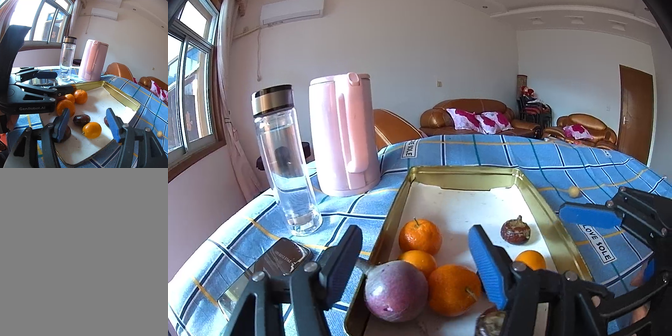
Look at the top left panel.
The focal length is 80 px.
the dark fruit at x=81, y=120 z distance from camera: 15.4cm
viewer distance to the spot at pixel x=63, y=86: 13.9cm
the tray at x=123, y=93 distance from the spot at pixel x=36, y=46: 140.0cm
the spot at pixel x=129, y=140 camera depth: 5.0cm
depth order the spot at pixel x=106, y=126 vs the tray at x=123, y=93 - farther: The tray at x=123, y=93
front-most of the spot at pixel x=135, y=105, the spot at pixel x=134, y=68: The spot at pixel x=135, y=105
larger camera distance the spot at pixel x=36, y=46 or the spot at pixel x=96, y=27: The spot at pixel x=96, y=27
